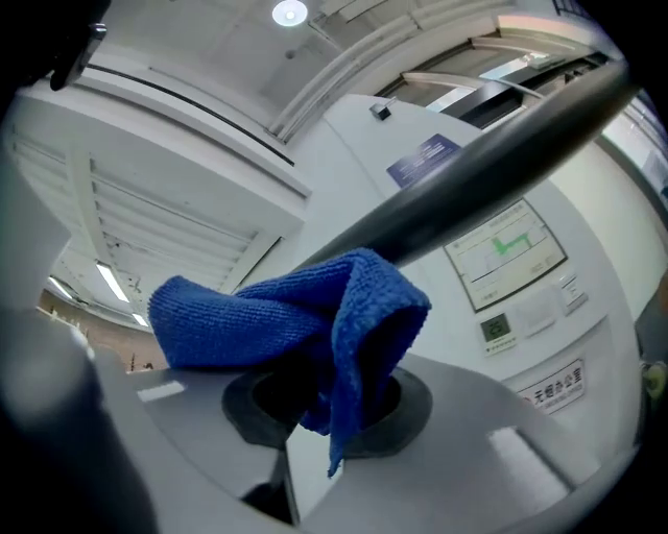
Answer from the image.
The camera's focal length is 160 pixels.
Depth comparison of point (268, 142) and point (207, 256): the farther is point (268, 142).
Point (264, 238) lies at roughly 131 centimetres from the camera.
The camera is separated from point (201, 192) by 73 centimetres.
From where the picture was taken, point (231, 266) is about 172 centimetres away.
